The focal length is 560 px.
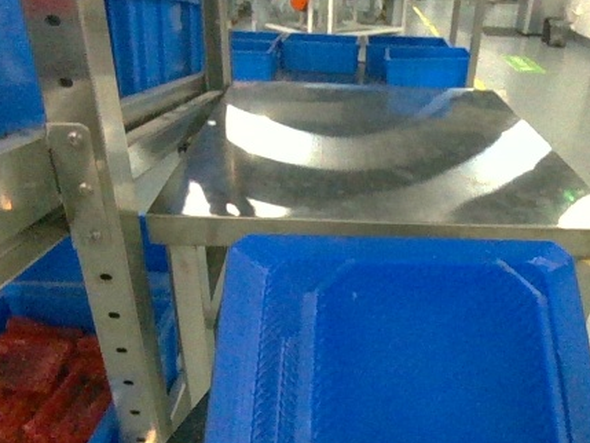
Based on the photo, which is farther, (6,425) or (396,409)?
(6,425)

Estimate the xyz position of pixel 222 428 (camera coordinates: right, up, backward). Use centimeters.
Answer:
(-0.8, -2.3, -6.2)

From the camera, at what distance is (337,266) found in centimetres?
6.8

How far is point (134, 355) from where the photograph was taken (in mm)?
631

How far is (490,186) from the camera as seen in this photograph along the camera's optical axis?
71.5 centimetres

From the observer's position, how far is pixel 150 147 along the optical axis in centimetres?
69.4

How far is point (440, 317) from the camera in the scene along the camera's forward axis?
0.065m

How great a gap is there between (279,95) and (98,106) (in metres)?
0.628

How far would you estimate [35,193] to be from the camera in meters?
0.495

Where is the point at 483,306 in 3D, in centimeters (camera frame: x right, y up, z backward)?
(2.3, -1.0, -6.5)

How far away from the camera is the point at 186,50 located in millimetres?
1128

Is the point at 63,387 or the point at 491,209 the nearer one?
the point at 491,209

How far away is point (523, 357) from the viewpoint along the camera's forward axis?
6.3 centimetres

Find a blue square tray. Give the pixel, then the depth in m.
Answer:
[417,392], 0.063 m

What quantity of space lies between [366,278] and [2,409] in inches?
37.84

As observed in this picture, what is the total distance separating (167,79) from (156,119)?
0.243m

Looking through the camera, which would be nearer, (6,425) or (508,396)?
(508,396)

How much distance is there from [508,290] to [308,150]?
2.534ft
